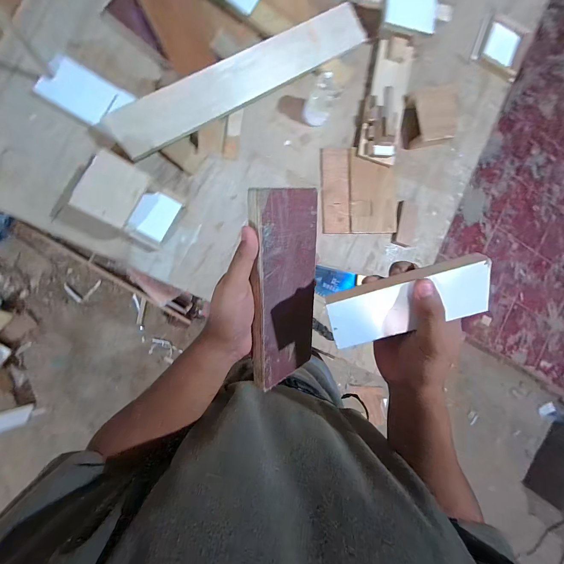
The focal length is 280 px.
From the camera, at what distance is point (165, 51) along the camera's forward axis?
621 mm

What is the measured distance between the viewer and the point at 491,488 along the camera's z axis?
5.405ft

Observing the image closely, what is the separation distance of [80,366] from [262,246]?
1517 mm

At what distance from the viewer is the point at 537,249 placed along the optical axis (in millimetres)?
1578

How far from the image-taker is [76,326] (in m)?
1.334

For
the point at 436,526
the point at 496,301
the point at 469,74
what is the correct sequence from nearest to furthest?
the point at 436,526 → the point at 469,74 → the point at 496,301

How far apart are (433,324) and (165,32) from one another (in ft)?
2.609

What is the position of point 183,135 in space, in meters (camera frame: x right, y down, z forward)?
(-0.220, -0.328, 0.619)

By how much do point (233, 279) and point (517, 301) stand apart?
187.6 centimetres

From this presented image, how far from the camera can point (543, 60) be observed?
5.548 ft

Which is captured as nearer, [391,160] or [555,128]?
[391,160]

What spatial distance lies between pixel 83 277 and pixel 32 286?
0.217m

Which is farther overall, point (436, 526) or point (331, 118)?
point (331, 118)

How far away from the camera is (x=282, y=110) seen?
69.7cm

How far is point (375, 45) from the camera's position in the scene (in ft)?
2.402

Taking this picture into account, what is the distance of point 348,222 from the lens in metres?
0.730

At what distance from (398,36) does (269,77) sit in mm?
376

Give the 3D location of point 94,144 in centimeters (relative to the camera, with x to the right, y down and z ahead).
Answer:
(-42.4, -31.2, 62.7)

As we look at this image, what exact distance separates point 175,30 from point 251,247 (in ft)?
2.218

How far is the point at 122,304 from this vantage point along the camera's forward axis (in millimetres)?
1321

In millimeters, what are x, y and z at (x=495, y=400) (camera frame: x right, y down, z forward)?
(1266, 704, 1646)

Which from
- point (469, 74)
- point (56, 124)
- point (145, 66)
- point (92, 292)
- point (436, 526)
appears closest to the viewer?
point (436, 526)
